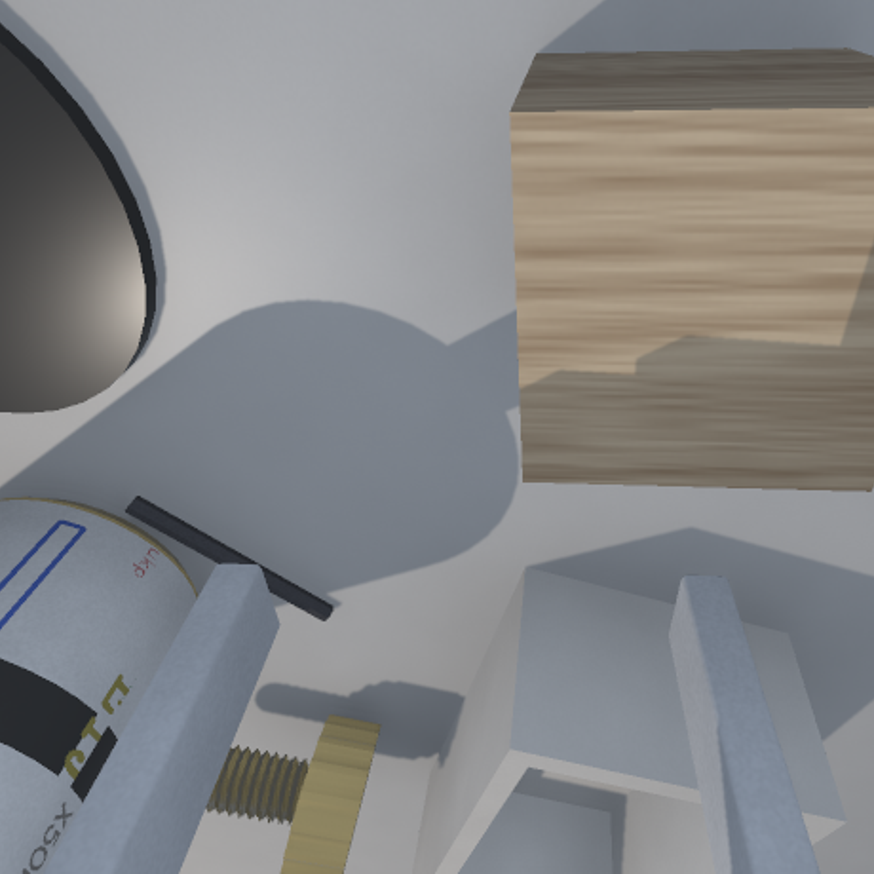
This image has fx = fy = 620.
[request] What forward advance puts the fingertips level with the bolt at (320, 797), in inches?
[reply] Roughly 0.5 inches.
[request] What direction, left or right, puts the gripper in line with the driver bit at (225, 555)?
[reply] Hmm, left.
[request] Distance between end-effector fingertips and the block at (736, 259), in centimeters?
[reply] Estimated at 7.7 centimeters.
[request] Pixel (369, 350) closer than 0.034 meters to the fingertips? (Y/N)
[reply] N
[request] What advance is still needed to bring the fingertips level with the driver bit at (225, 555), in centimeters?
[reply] The driver bit at (225, 555): 4.1 centimeters.
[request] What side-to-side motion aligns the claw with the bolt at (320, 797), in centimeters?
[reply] Maybe 5.2 centimeters left.
